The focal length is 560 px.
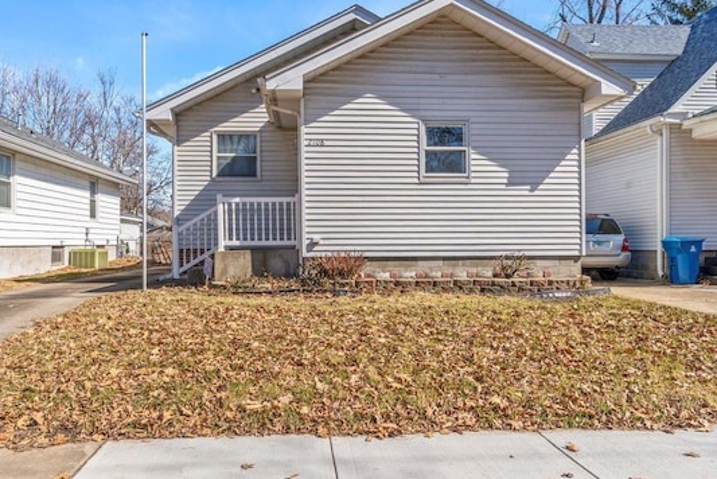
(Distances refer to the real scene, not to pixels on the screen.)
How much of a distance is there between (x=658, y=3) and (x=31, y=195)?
32709mm

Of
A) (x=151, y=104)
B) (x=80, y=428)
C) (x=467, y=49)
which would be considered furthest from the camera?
(x=151, y=104)

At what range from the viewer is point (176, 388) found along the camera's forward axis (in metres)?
4.80

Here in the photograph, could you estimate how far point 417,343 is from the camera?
5972 mm

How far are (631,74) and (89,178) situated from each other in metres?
18.3

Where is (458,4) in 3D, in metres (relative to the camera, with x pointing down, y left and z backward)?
(-4.05, -1.71, -9.77)

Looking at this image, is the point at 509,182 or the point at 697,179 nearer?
the point at 509,182

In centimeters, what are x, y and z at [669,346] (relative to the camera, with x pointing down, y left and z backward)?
(117, -337, -618)

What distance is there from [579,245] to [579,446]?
23.0 ft

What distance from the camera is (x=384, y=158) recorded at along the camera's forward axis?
1012 cm

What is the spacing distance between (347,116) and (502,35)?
3.04 m

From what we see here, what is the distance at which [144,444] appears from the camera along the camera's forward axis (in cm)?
400

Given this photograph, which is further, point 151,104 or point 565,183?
point 151,104

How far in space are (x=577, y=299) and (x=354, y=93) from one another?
5.16 m

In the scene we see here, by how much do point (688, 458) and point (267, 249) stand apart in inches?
300

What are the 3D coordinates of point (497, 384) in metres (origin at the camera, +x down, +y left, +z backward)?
(1.31, -1.25, -5.07)

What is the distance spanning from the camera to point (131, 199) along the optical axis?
3970 cm

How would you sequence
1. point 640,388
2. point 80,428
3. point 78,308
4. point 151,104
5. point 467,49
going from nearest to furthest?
point 80,428, point 640,388, point 78,308, point 467,49, point 151,104

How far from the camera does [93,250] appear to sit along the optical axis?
17.6 m

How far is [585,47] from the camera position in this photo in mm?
18040

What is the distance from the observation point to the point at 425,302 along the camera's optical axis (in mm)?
8070

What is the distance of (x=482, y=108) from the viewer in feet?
33.7
